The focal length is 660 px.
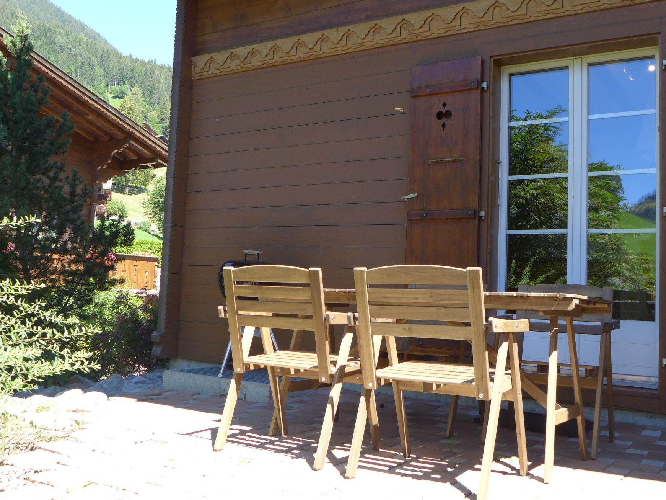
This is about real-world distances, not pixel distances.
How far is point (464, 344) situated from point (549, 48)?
2.02 metres

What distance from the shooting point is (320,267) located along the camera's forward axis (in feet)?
16.9

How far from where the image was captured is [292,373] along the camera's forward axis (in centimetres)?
305

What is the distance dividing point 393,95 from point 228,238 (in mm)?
1869

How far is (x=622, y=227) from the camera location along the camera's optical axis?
436 centimetres

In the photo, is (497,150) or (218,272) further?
(218,272)

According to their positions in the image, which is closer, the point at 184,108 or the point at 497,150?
the point at 497,150

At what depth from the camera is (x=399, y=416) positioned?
9.79ft

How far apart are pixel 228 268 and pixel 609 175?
8.98 feet

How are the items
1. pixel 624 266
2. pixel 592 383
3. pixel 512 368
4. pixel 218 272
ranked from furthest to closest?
pixel 218 272, pixel 624 266, pixel 592 383, pixel 512 368

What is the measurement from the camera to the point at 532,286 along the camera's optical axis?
150 inches

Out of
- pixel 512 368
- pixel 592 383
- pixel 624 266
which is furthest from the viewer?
pixel 624 266

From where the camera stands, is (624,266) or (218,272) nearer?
(624,266)

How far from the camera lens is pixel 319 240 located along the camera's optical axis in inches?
202

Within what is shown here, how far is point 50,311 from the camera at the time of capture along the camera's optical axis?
2910 millimetres

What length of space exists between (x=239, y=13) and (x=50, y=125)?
1968mm

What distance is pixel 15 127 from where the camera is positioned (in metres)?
5.65

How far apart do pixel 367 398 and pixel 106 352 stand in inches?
172

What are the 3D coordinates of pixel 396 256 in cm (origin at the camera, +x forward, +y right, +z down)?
(478, 46, 5)

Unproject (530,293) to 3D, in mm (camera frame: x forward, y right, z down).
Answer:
(2625, 787, 174)

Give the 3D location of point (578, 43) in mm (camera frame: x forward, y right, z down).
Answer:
(4226, 1579, -1327)

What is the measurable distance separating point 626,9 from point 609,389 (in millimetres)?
2356

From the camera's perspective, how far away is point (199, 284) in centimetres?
579
